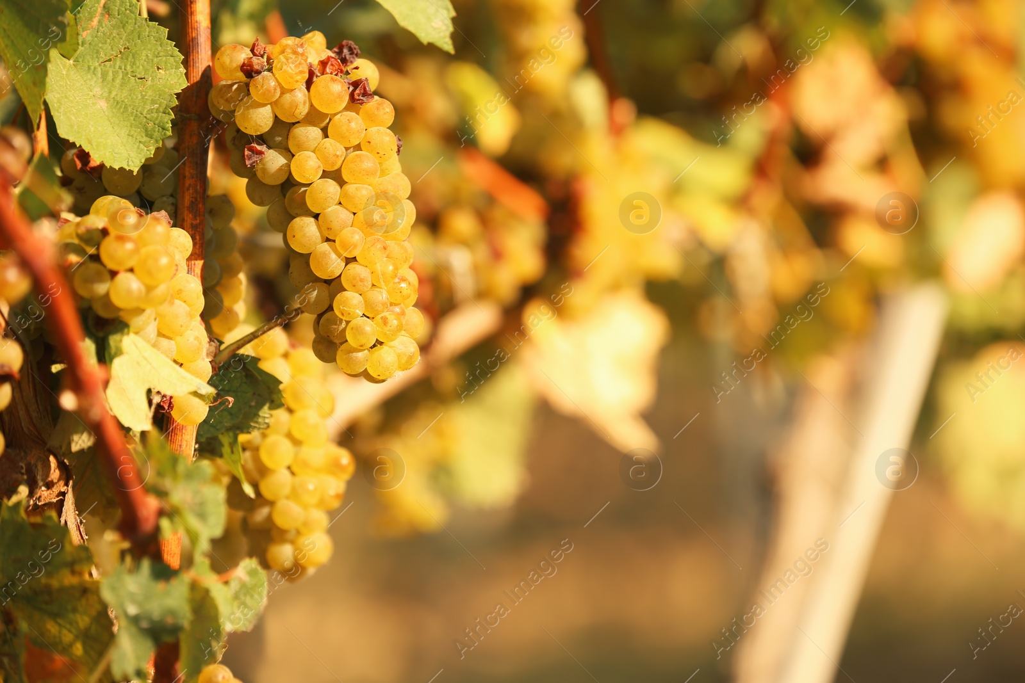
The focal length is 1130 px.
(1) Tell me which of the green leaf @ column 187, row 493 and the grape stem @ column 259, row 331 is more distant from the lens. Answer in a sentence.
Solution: When the green leaf @ column 187, row 493 and the grape stem @ column 259, row 331 are compared by camera distance, the farther is the grape stem.
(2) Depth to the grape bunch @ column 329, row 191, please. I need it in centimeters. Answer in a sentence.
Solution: Judging by eye, the grape bunch @ column 329, row 191 is 52.1 cm from the camera.
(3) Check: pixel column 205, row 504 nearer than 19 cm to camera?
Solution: no
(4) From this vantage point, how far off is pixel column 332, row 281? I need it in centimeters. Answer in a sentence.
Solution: The distance between the camera and pixel column 332, row 281 comes out to 53.0 cm.
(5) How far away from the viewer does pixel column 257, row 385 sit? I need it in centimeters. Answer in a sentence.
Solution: The z-distance from the camera to pixel column 257, row 385 is 56.4 cm.
